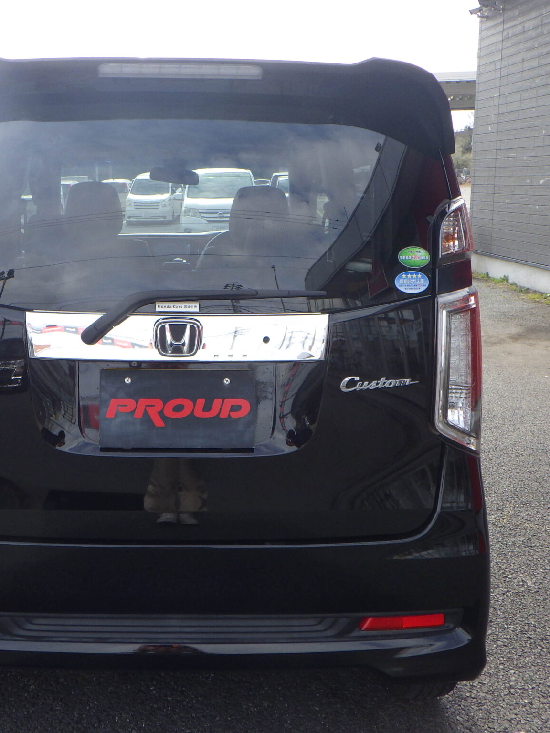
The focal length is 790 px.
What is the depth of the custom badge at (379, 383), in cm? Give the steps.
Endpoints: (340, 389), (418, 381)
True size ≈ 16.6 cm
Size in pixels = √((418 − 340)² + (389 − 381)²) = 78 px
Distance = focal length × true size / size in pixels = 790 × 16.6 / 78 = 168.1 cm
